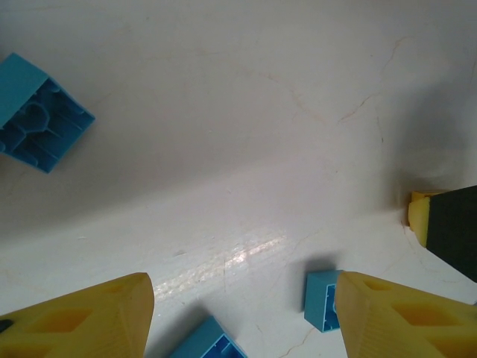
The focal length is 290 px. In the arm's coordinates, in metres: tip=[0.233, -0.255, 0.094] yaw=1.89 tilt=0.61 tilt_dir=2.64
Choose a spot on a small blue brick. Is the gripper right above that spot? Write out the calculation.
Small blue brick: pixel (207, 342)
Going straight down, the gripper lands at: (180, 237)
Error right in the image ≈ 0.008 m
Error up in the image ≈ -0.053 m
Image right, in the arm's axes = (cos(yaw), sin(yaw)) = (cos(1.89), sin(1.89)) = (-0.314, 0.949)
Image up, in the arm's axes = (-sin(yaw), cos(yaw)) = (-0.949, -0.314)
Move = error right * image right + error up * image up = 0.008 * (-0.314, 0.949) + (-0.053) * (-0.949, -0.314) = (0.048, 0.024) m
Goal = tip + move = (0.233, -0.255) + (0.048, 0.024) = (0.281, -0.231) m
Length of the move = sqrt(0.048^2 + 0.024^2) = 0.054 m
Lined up (within 0.02 m)? 0.054 >= 0.02, so no
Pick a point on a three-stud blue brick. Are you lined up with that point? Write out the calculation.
Three-stud blue brick: pixel (42, 121)
Going straight down, the gripper lands at: (180, 237)
Error right in the image ≈ -0.061 m
Error up in the image ≈ 0.058 m
Image right, in the arm's axes = (cos(yaw), sin(yaw)) = (cos(1.89), sin(1.89)) = (-0.314, 0.949)
Image up, in the arm's axes = (-sin(yaw), cos(yaw)) = (-0.949, -0.314)
Move = error right * image right + error up * image up = -0.061 * (-0.314, 0.949) + 0.058 * (-0.949, -0.314) = (-0.036, -0.076) m
Goal = tip + move = (0.233, -0.255) + (-0.036, -0.076) = (0.197, -0.331) m
Length of the move = sqrt((-0.036)^2 + (-0.076)^2) = 0.084 m
Lined up (within 0.02 m)? 0.084 >= 0.02, so no
